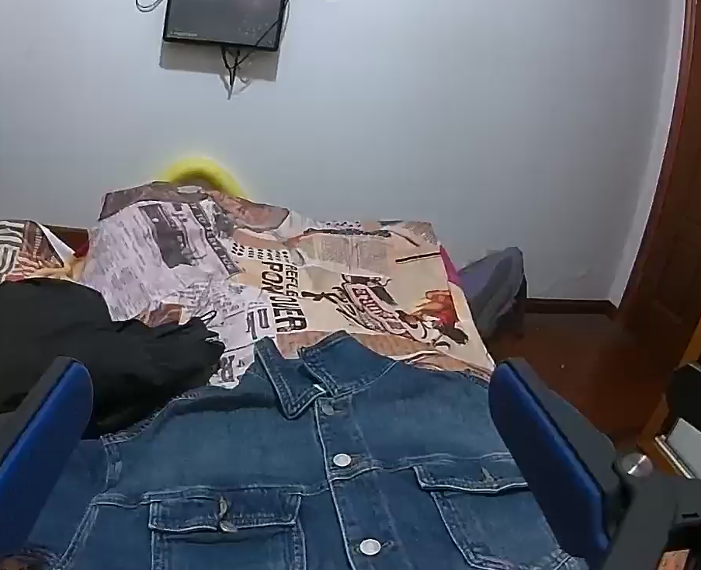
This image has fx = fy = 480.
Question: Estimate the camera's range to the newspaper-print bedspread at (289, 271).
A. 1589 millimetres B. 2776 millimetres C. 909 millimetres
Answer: C

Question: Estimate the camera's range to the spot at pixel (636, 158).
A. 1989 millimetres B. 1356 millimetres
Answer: A

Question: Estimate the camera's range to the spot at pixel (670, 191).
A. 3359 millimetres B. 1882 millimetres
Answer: B

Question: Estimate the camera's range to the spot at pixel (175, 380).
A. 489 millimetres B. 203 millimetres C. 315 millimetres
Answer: A

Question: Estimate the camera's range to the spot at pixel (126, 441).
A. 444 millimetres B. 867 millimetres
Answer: A

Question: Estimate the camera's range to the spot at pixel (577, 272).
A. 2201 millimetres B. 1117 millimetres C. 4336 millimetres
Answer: A

